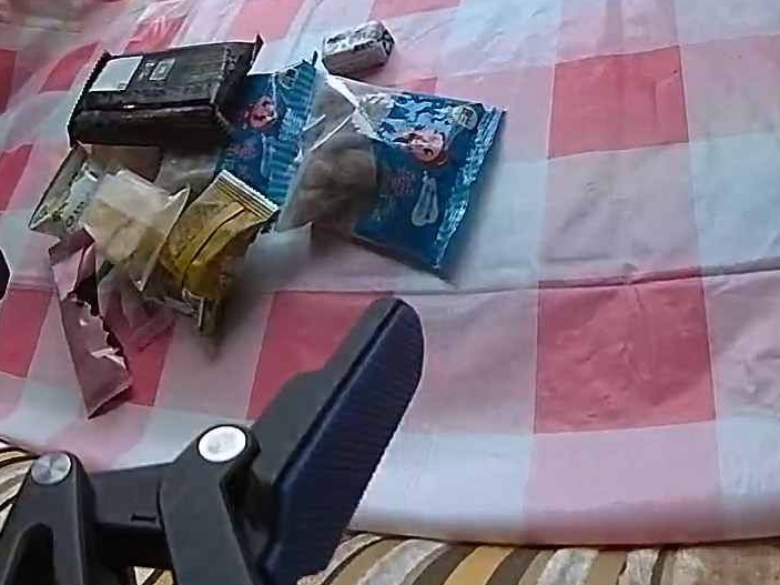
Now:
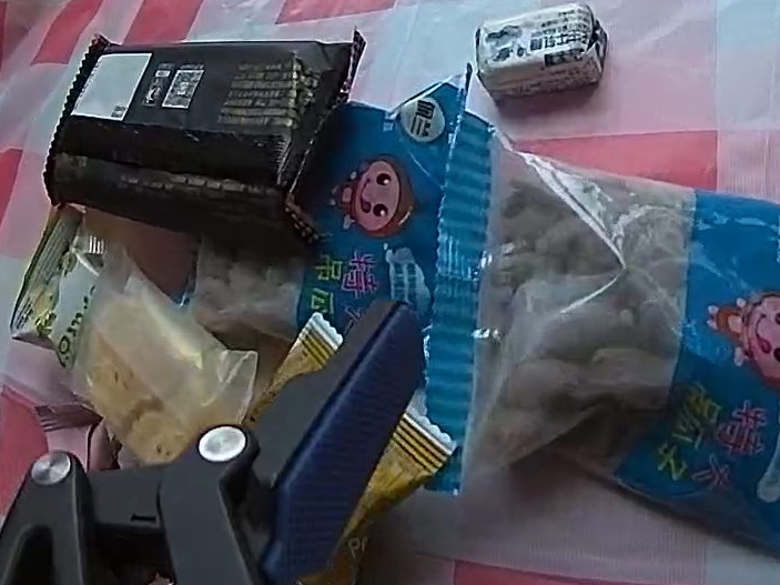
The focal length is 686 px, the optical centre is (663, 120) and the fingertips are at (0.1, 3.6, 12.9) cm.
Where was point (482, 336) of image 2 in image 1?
[296, 159]
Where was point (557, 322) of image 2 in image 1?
[324, 141]
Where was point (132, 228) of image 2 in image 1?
[123, 150]
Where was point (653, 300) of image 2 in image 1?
[365, 124]
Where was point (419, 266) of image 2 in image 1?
[276, 140]
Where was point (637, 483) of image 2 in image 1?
[365, 233]
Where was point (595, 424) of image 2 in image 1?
[349, 205]
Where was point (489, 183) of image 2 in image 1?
[312, 95]
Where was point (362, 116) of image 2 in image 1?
[258, 78]
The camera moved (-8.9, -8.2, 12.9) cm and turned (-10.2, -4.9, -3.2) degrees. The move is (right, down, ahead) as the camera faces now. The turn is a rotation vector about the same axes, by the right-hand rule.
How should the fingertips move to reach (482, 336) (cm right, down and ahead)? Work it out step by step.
In image 1: (296, 159)
Lens distortion: large, but it mostly cancels out here
With the camera's turn undone = (296, 159) rotated by (10.2, 4.9, 3.2) degrees = (368, 19)
Disparity in y = 19 - 336 = -317 px
Pixels from centre = 19 - 120 = -101 px
Depth = (focal length · move down - pixels from centre · move ahead) / disparity = (686 · (-8.2) - (-101) · 12.9) / (-317) = (-5625.2 - (-1302.9)) / (-317) = -4322.3 / (-317) = 13.6 cm
Right of the camera ≈ -3.9 cm
Down from the camera ≈ 4.6 cm
Offset = (right, down, depth) - fingertips = (-3.9, 4.6, 13.6) - (0.1, 3.6, 12.9) = (-4.0, 1.0, 0.7) cm
Between the fingers? maybe
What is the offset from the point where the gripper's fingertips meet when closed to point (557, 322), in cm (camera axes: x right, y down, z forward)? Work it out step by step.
In image 1: (324, 141)
Lens distortion: large, but it mostly cancels out here
With the camera's turn undone = (324, 141) rotated by (10.2, 4.9, 3.2) degrees = (393, 3)
Disparity in y = 3 - 322 = -319 px
Pixels from centre = 3 - 120 = -117 px
Depth = (focal length · move down - pixels from centre · move ahead) / disparity = (686 · (-8.2) - (-117) · 12.9) / (-319) = (-5625.2 - (-1509.3)) / (-319) = -4115.9 / (-319) = 12.9 cm
Right of the camera ≈ -2.1 cm
Down from the camera ≈ 4.0 cm
Offset = (right, down, depth) - fingertips = (-2.1, 4.0, 12.9) - (0.1, 3.6, 12.9) = (-2.2, 0.4, 0.0) cm
Between the fingers? maybe
